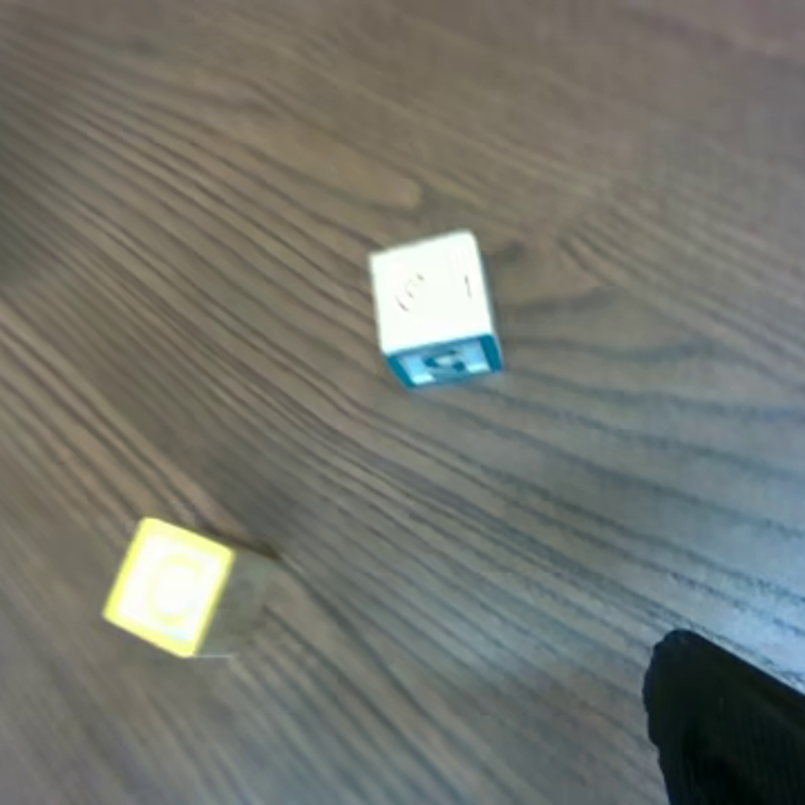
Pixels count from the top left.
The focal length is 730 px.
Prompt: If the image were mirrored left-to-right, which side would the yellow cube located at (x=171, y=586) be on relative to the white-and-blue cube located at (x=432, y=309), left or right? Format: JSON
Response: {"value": "right"}

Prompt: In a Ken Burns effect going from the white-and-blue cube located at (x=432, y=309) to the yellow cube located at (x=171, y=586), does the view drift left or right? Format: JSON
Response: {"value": "left"}

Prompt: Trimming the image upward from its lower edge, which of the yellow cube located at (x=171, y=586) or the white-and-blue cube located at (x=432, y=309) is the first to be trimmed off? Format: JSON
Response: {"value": "the yellow cube"}

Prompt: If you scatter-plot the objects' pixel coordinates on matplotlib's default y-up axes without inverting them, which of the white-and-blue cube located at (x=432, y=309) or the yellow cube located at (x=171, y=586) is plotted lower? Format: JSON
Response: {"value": "the white-and-blue cube"}

